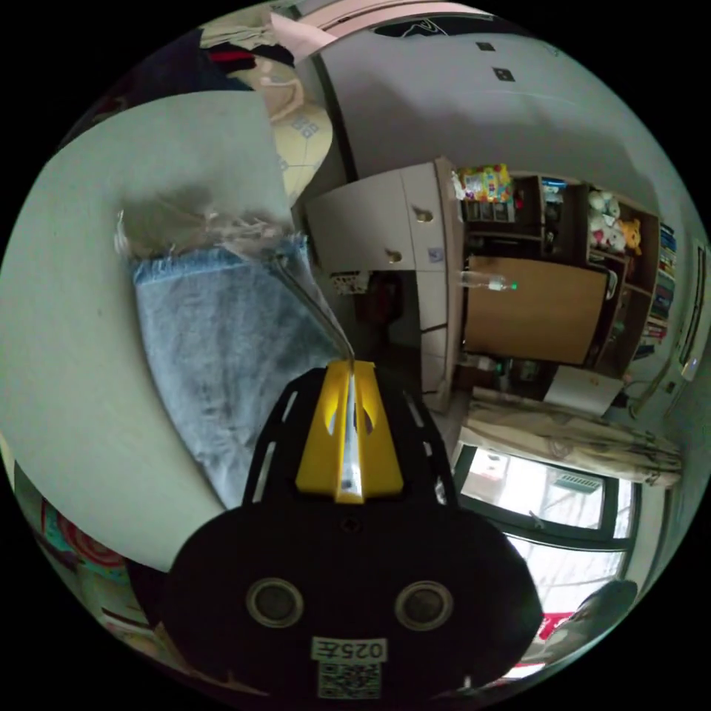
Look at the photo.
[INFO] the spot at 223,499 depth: 24.0cm
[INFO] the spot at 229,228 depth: 17.0cm
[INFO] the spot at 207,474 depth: 22.2cm
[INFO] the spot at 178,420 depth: 18.4cm
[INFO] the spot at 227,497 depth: 24.4cm
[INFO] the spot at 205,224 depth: 15.0cm
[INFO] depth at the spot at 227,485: 24.3cm
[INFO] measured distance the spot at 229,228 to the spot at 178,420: 22.6cm
